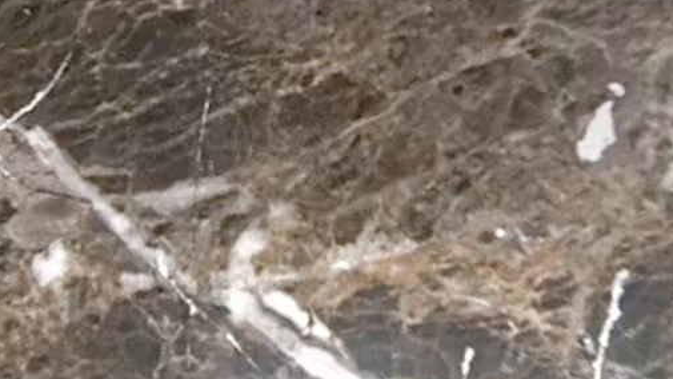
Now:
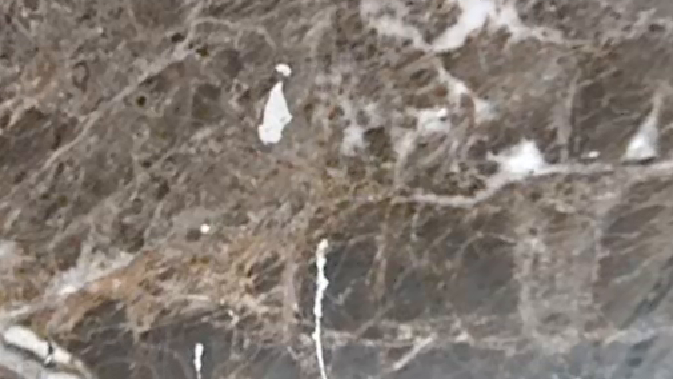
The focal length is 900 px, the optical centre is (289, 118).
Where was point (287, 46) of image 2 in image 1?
[625, 65]
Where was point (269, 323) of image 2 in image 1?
[550, 342]
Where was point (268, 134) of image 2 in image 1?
[587, 151]
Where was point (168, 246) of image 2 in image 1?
[457, 242]
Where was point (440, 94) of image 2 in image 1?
out of view
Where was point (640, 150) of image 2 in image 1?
out of view
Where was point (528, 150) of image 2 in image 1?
out of view
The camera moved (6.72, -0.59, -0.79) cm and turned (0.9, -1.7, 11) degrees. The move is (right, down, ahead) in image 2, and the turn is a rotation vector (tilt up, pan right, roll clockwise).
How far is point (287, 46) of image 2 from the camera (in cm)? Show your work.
In image 1: (625, 65)
Lens distortion: small
Without the rotation = (625, 65) rotated by (-0.9, 1.7, -11) degrees = (640, 12)
Shift in x = 640 - 287 = 353 px
Pixels from centre = 640 - 289 = 351 px
Depth = (focal length × move right - pixels from centre × move ahead) / shift = (900 × 6.72 - 351 × (-0.79)) / 353 = (6048 - (-277.29)) / 353 = 6325.29 / 353 = 17.9 cm
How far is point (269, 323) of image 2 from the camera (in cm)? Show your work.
In image 1: (550, 342)
Lens distortion: small, but non-square pixels can throw off triangulation
Estimated depth ≈ 18.1 cm
